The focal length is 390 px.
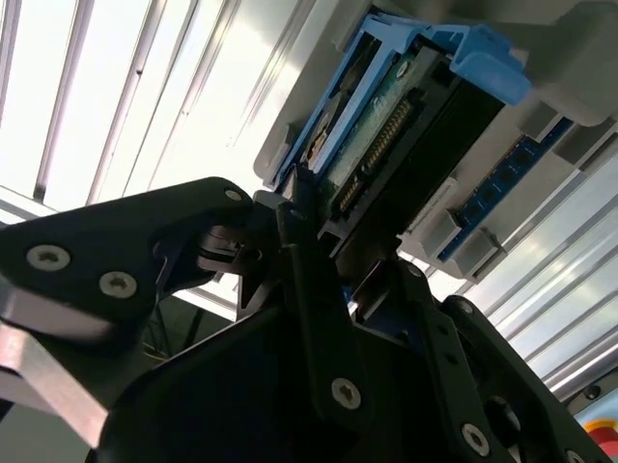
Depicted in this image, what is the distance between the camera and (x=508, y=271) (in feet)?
1.112

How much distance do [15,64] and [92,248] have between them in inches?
10.73

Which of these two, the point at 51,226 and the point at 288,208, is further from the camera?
the point at 288,208

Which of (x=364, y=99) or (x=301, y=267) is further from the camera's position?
(x=364, y=99)

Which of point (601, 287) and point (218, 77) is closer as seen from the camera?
point (218, 77)

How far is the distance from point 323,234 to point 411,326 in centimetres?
4.0

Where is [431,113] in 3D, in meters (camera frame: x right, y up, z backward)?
(0.033, 0.031, -0.102)

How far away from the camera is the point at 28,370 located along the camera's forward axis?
6.5 cm

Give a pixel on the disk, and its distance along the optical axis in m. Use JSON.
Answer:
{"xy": [386, 145], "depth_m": 0.111}

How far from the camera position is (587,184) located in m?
0.294

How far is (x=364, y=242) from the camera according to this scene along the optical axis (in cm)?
12.2

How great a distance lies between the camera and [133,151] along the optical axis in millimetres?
291

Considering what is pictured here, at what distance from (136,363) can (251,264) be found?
4.8cm

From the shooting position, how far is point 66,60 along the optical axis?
0.844 feet

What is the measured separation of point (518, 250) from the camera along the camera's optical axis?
1.072 ft

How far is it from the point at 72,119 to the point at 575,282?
1.443 ft

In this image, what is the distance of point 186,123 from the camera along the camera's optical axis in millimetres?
279

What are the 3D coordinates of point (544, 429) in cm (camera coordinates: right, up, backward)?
(5.3, -4.4, -8.4)
